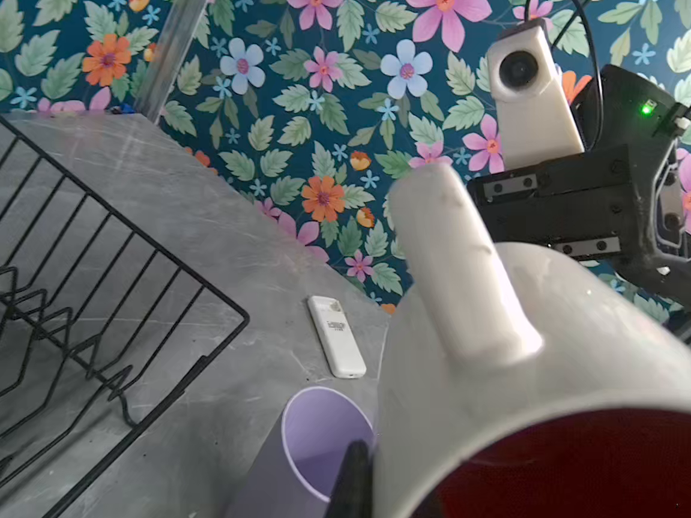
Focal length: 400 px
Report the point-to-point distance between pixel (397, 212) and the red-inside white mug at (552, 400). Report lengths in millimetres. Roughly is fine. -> They're about 45 mm apart.
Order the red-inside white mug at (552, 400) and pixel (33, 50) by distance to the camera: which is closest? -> The red-inside white mug at (552, 400) is closer to the camera.
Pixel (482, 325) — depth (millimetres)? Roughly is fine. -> The depth is 69 mm.
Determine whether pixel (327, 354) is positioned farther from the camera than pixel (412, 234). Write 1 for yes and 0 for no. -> 1
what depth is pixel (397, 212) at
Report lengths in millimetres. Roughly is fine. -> 86 mm from the camera.
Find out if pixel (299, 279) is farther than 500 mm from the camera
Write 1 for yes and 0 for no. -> 1
